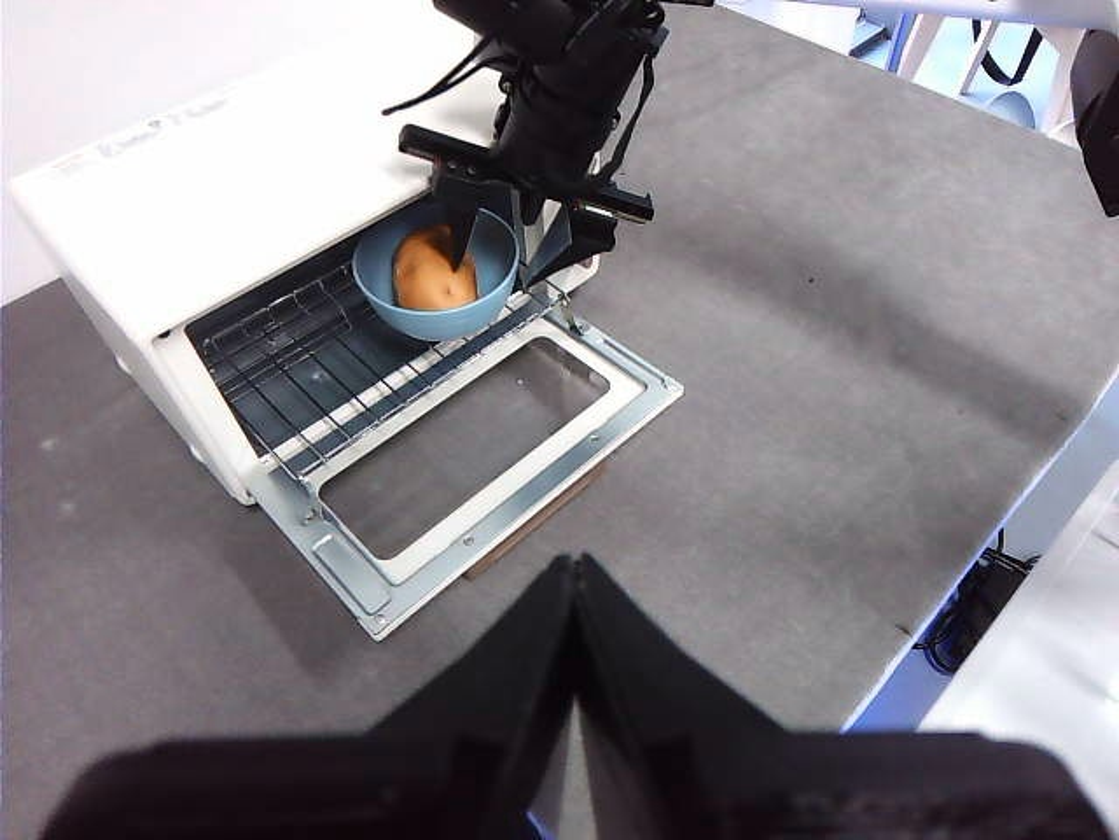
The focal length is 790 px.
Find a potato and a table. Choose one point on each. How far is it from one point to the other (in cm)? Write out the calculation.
Potato: pixel (430, 268), depth ≈ 58.7 cm
Table: pixel (824, 315), depth ≈ 71.4 cm
Gap across the image ≈ 33.1 cm
Depth gap = 71.4 - 58.7 = 12.7 cm
Distance = sqrt(gap across the image^2 + depth gap^2) = sqrt(33.1^2 + 12.7^2) = 35.5 cm
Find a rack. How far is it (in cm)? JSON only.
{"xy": [324, 359], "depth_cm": 65.3}
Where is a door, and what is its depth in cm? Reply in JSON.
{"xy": [481, 457], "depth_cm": 63.0}
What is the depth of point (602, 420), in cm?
59.3
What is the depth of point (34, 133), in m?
0.682
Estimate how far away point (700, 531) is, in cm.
58.5
